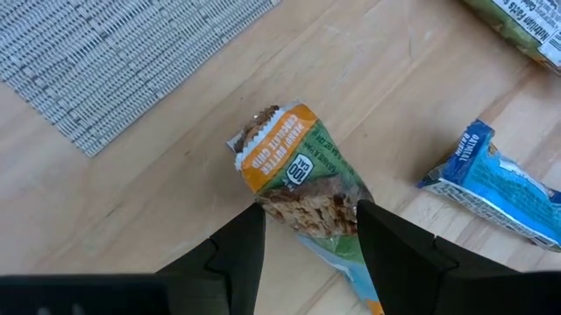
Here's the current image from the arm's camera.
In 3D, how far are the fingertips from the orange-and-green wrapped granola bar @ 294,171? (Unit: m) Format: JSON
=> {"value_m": 0.019}
